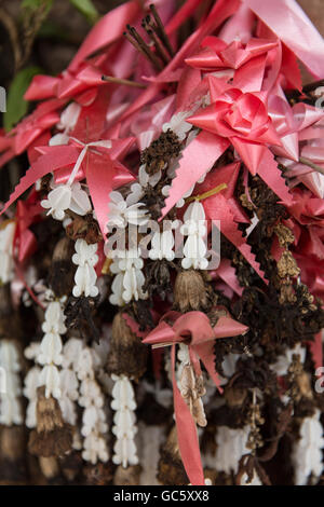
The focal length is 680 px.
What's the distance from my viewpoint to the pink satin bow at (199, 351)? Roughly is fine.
0.37 m
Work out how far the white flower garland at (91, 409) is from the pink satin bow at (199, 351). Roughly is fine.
0.10 m
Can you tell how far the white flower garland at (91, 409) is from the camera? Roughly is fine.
0.42 m
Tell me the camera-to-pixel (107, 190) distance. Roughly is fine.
0.37 m
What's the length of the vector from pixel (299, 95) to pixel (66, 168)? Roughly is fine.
0.14 m
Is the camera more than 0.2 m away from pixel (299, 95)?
yes
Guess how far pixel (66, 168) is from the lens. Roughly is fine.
0.37 m
